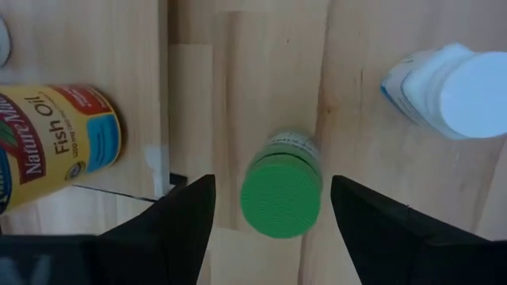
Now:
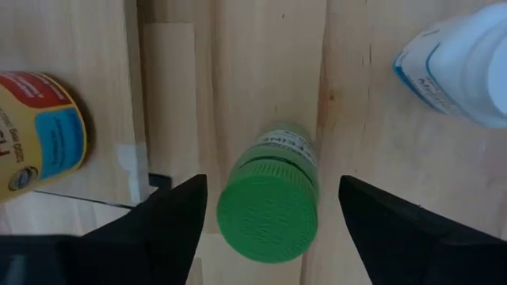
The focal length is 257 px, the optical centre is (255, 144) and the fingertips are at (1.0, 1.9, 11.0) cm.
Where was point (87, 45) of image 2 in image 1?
[125, 63]
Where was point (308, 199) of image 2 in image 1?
[313, 186]
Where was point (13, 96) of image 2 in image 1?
[70, 105]
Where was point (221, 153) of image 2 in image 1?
[231, 157]
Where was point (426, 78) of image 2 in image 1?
[402, 98]
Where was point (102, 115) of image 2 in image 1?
[134, 121]
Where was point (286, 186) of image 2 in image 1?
[295, 176]
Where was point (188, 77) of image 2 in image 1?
[205, 91]
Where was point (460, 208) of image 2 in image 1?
[439, 208]
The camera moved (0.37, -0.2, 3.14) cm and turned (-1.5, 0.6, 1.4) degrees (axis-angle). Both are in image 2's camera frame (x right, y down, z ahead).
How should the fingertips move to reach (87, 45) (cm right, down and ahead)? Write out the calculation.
Match in image 1: (125, 63)
Lens distortion: small
Corrected for the turn = (125, 63) rotated by (1.5, -0.6, -1.4) degrees = (118, 58)
Parallax in x = 118 - 87 = 31 px
Pixels from centre = 118 - 255 = -137 px
Depth = (focal length * move right - pixels from centre * move ahead) / parallax = (257 * 0.37 - (-137) * 3.14) / 31 = (95.09 - (-430.18)) / 31 = 525.27 / 31 = 16.9 cm
Right of the camera: about -11.2 cm
Down from the camera: about -6.6 cm
Offset = (right, down, depth) - fingertips = (-11.2, -6.6, 16.9) - (1.0, 1.9, 11.0) = (-12.2, -8.5, 5.9) cm
Between the fingers? no
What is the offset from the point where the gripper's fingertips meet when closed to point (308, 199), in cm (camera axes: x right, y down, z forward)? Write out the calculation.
Match in image 1: (313, 186)
Lens distortion: small, but the shift is too small to rely on once the turn is undone
Depth by eye: about 10.6 cm
Right of the camera = (x - centre x) * depth / focal length = (308 - 255) * 10.6 / 257 = 2.2 cm
Down from the camera = (y - centre y) * depth / focal length = (199 - 144) * 10.6 / 257 = 2.3 cm
Offset = (right, down, depth) - fingertips = (2.2, 2.3, 10.6) - (1.0, 1.9, 11.0) = (1.2, 0.4, -0.4) cm
Between the fingers? yes
